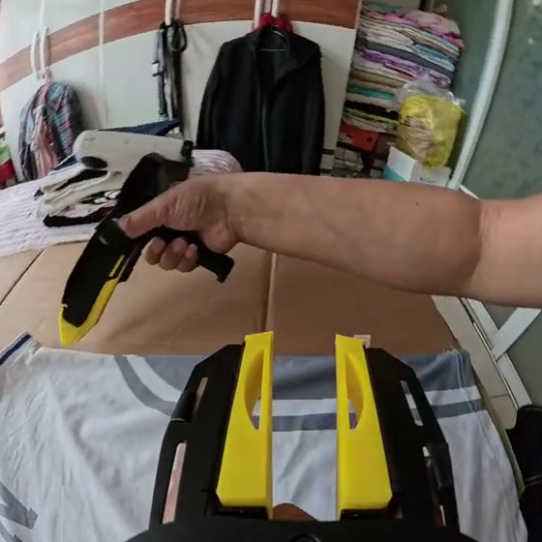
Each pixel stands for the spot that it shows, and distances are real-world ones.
[INFO] line length the spot at [300, 348] to the spot at [235, 266]: 0.173 metres.
[INFO] the spot at [399, 337] observed depth: 0.314 metres.
[INFO] estimated depth of the spot at [216, 224]: 0.251 metres.
[INFO] the spot at [216, 224] → the spot at [489, 157] length: 1.570 metres.
[INFO] camera depth of the spot at [235, 266]: 0.415 metres.
[INFO] depth to the spot at [326, 501]: 0.168 metres.
[INFO] farther from viewpoint the spot at [489, 157] vs the spot at [167, 363]: The spot at [489, 157].
[INFO] the spot at [300, 348] depth value: 0.300 metres.
